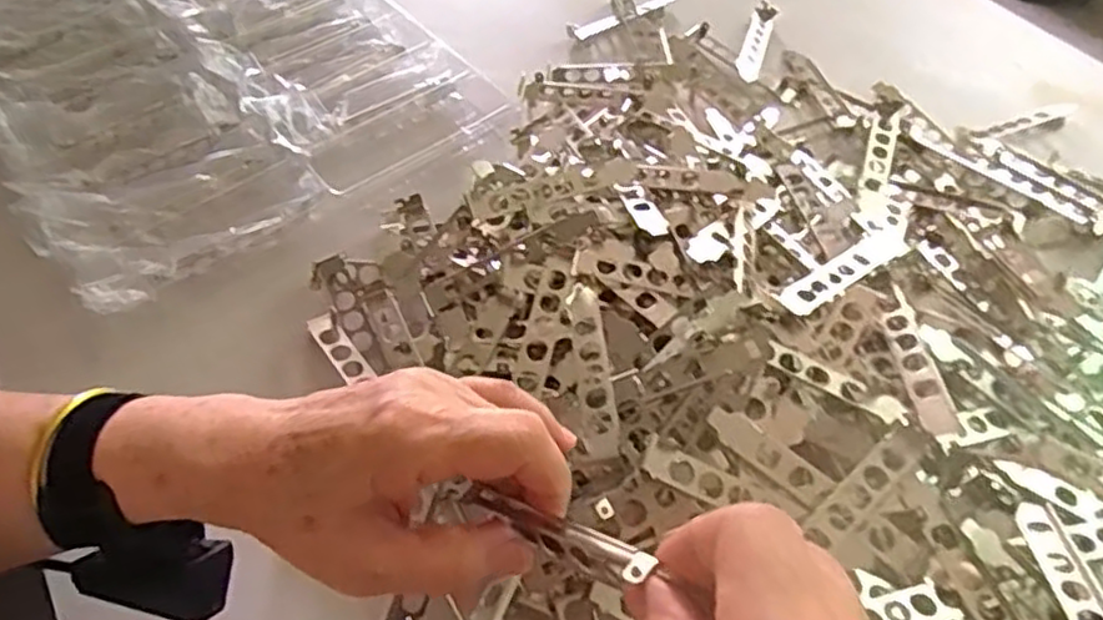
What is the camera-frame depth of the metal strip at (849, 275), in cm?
50.3
